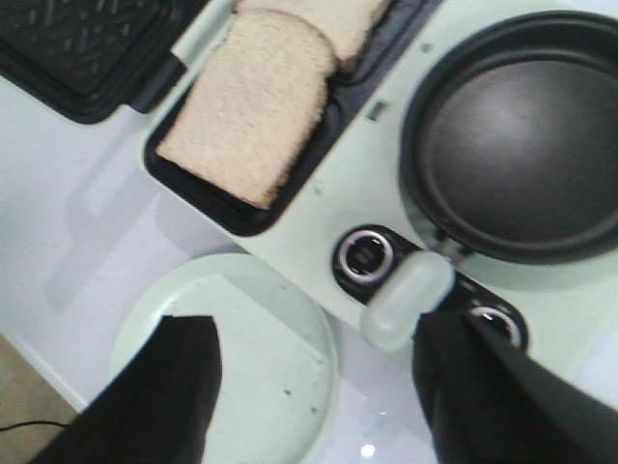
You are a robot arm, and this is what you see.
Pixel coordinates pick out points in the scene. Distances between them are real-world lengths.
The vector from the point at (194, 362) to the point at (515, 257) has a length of 234 mm.
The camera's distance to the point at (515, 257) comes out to 277 mm.
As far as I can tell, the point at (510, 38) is 312 mm from the camera.
